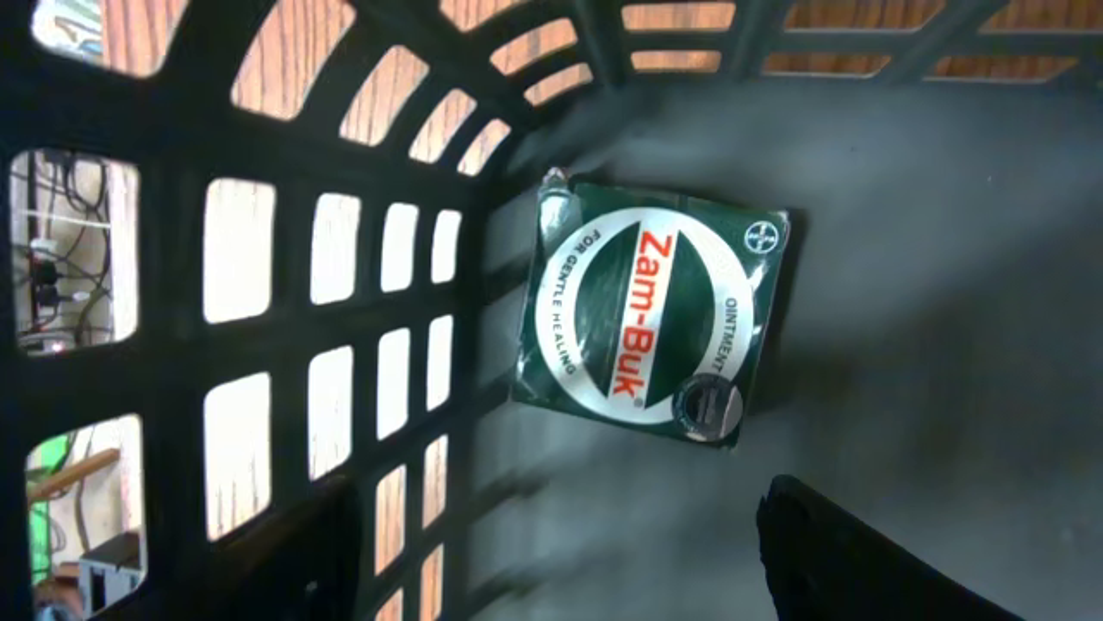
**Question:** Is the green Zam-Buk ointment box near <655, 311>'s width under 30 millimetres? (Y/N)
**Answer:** N

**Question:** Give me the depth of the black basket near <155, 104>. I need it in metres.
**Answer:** ~0.065 metres

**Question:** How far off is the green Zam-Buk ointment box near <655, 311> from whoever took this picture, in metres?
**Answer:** ~0.141 metres

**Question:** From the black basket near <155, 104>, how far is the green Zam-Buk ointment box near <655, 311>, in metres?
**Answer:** ~0.108 metres

